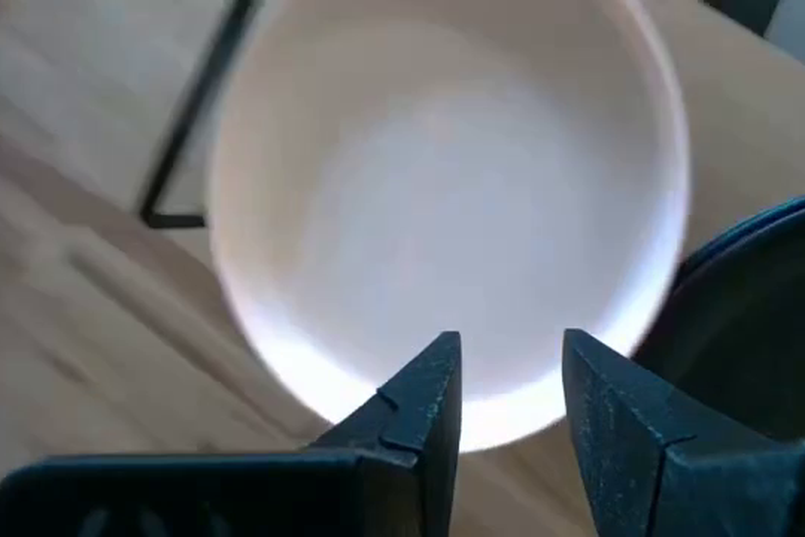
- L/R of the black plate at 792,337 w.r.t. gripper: right
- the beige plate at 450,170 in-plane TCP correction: left by 1.8 cm and up by 2.1 cm
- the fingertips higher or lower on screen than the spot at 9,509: higher
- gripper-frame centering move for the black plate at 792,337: right by 10.6 cm and down by 2.8 cm
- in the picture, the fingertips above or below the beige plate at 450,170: below
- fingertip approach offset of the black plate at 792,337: 5.7 cm
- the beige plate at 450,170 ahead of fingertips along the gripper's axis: 11.9 cm
